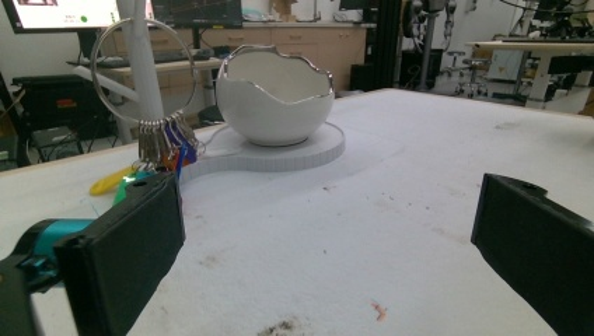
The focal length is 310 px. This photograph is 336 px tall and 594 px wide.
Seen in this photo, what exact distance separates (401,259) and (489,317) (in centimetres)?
5.5

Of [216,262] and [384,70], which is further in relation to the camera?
[384,70]

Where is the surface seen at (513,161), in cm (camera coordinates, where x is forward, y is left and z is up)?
(34.0, -24.3, 0.7)

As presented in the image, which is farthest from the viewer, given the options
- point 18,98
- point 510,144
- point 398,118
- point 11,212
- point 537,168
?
point 18,98

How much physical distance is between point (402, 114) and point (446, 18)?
4.179m

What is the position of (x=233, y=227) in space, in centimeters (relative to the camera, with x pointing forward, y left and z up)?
(23.1, 4.9, -4.5)

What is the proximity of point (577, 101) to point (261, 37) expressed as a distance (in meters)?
2.525

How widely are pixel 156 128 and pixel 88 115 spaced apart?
2.549 metres

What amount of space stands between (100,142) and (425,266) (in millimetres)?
2706

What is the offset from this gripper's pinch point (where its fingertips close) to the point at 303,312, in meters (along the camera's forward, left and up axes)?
(0.047, 0.006, -0.069)

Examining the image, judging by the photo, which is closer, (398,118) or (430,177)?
(430,177)

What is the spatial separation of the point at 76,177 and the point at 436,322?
0.347 metres

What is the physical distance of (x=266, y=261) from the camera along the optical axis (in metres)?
0.197

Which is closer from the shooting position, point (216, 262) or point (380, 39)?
point (216, 262)

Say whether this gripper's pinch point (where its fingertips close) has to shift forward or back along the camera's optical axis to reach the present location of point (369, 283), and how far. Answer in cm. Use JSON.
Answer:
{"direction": "forward", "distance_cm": 6.5}

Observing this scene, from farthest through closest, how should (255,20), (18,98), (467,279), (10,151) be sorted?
(255,20) → (18,98) → (10,151) → (467,279)

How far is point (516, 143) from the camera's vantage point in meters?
0.392

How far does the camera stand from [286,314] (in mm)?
160

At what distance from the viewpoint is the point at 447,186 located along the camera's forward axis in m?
0.287

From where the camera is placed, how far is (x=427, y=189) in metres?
0.282

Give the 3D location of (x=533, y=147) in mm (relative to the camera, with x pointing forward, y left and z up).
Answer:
(378, -296, 26)

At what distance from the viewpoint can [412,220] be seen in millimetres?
237

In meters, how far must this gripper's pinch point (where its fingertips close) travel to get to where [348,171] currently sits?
0.210

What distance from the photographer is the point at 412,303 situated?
16.5 cm

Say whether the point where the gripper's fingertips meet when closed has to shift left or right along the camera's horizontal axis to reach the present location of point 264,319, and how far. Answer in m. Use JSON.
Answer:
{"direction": "left", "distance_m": 0.027}

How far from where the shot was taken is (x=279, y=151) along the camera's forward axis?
0.336 m

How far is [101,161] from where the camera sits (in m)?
0.351
